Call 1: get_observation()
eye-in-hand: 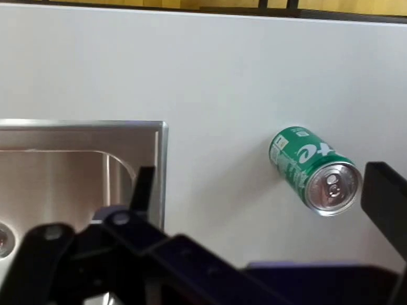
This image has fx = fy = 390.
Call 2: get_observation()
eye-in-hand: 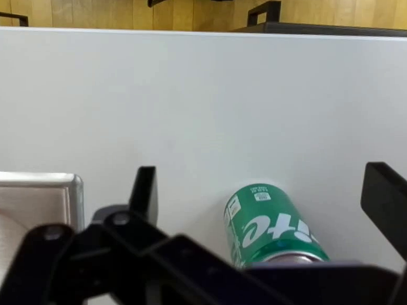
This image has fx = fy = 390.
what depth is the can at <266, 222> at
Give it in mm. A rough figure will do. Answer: 243 mm.
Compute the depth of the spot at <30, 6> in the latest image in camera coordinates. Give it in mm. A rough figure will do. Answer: I'd say 1092 mm.
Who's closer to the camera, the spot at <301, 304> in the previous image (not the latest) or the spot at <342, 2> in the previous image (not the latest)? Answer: The spot at <301, 304> in the previous image (not the latest), I think.
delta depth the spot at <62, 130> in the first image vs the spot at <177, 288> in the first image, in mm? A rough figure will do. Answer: By about 302 mm.
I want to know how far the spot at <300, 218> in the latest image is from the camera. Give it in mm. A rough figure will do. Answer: Depth: 258 mm.
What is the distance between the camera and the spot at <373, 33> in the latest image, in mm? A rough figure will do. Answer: Close to 307 mm.
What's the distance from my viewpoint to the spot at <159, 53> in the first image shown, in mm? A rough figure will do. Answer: Roughly 384 mm from the viewpoint.
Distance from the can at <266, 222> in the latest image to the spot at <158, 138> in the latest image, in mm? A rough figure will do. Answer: approx 109 mm
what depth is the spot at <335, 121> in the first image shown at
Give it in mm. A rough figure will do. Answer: Looks like 443 mm.
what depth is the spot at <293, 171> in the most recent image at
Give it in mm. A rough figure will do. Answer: About 313 mm from the camera.
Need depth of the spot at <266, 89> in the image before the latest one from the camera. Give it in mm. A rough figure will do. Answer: 415 mm.
